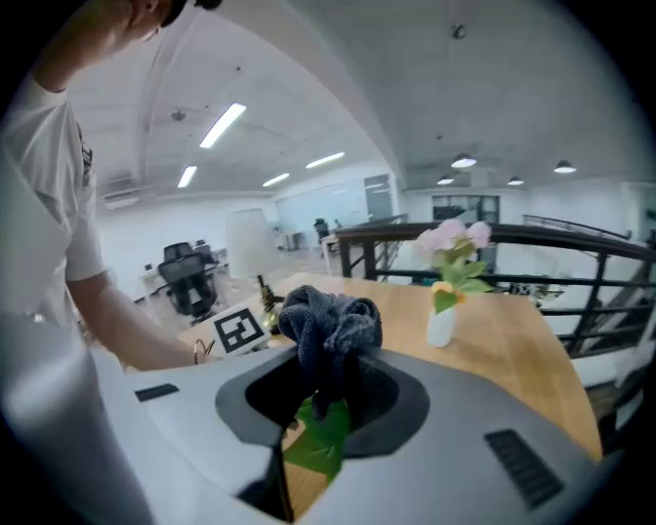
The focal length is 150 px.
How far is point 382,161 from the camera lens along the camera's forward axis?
4.369 meters

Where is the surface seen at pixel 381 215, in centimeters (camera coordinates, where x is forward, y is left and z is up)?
(493.3, -188.0, 164.4)

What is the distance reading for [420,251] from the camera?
0.330m

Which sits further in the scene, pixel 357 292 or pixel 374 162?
pixel 374 162

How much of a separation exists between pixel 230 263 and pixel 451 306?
1.683 ft

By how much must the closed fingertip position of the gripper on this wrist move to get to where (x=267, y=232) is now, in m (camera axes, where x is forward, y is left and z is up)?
(0.292, 0.152, 0.140)

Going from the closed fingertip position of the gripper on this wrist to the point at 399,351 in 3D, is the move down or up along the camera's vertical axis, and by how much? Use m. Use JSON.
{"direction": "down", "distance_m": 0.161}

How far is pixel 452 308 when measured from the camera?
0.277m

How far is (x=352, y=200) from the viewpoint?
521.9cm

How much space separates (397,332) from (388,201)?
517.7 centimetres

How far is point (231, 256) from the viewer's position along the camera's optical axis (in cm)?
37.5

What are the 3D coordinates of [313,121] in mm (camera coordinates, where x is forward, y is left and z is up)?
(3065, 323, 3588)

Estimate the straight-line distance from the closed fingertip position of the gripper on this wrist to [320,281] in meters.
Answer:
0.738

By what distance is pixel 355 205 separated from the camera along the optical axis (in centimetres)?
522.7

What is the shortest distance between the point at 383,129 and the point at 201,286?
9.674ft

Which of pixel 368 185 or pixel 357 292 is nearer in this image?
pixel 357 292

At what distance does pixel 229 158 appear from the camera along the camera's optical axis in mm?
3934

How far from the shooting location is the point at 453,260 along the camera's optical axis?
27.1 cm

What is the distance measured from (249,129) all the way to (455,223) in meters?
4.709

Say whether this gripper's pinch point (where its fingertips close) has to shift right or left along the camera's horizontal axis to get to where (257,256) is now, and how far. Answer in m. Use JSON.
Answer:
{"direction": "left", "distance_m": 0.168}

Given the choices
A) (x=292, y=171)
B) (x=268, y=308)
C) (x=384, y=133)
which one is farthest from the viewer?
(x=292, y=171)

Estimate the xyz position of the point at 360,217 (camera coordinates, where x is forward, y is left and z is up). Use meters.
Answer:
(5.287, -1.211, 1.652)

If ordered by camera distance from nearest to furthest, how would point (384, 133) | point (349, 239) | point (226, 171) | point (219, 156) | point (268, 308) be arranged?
point (268, 308) < point (349, 239) < point (384, 133) < point (219, 156) < point (226, 171)

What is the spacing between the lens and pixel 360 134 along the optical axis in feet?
12.039

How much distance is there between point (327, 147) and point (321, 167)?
970 millimetres

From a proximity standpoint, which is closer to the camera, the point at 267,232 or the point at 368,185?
the point at 267,232

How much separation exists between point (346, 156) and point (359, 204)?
5.824 ft
